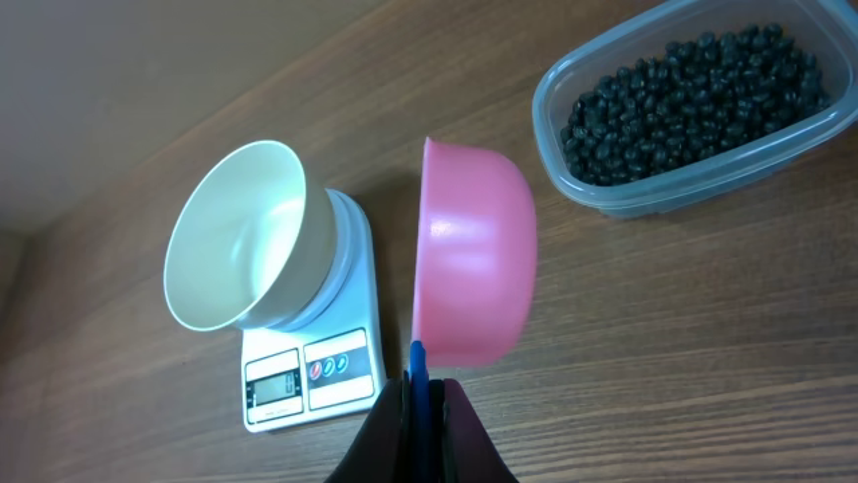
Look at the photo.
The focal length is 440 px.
how wide would u say the pink scoop is
A rough figure will do.
Answer:
28 mm.
So how long's the pink scoop?
[A] 57 mm [B] 98 mm
Answer:
[A]
Of the pink scoop and the scale at pixel column 314, row 376, which lies nearer to the camera?
[A] the pink scoop [B] the scale
Answer:
[A]
